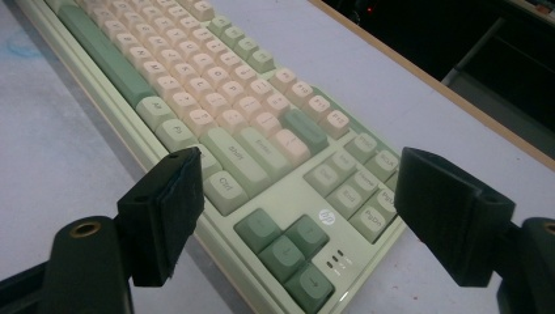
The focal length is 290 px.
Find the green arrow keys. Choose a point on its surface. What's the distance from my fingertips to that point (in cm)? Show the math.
Where the fingertips would meet: at (299, 173), depth: about 11.2 cm
Green arrow keys: at (284, 253), depth: about 14.0 cm
Ahead = object depth - fingertip depth = 14.0 - 11.2 = 2.8 cm
Right of the fingertips: about -0.5 cm
Down from the fingertips: about 4.1 cm
Straight-line distance = sqrt(ahead^2 + right^2 + down^2) = sqrt(2.8^2 + (-0.5)^2 + 4.1^2) = 5.0 cm
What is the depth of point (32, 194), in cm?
14.9
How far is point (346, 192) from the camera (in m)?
0.18
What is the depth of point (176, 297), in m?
0.14
